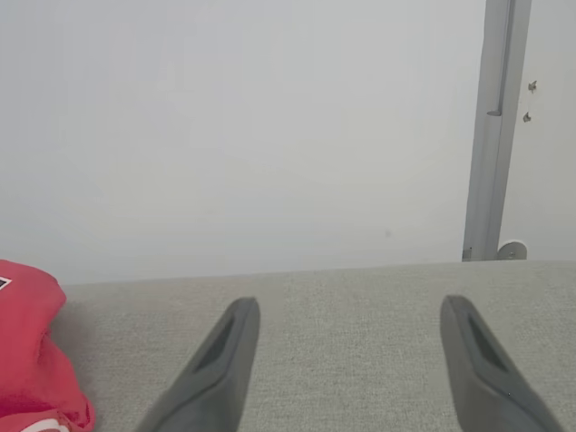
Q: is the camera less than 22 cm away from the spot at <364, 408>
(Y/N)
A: N.
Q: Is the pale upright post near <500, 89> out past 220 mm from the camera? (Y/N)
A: Y.
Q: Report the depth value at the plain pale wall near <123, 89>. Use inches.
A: 19.4 in.
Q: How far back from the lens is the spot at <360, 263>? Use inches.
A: 22.5 in.
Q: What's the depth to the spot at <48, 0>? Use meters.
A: 0.459 m.
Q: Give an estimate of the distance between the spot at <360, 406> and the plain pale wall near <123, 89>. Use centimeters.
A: 39.9 cm.
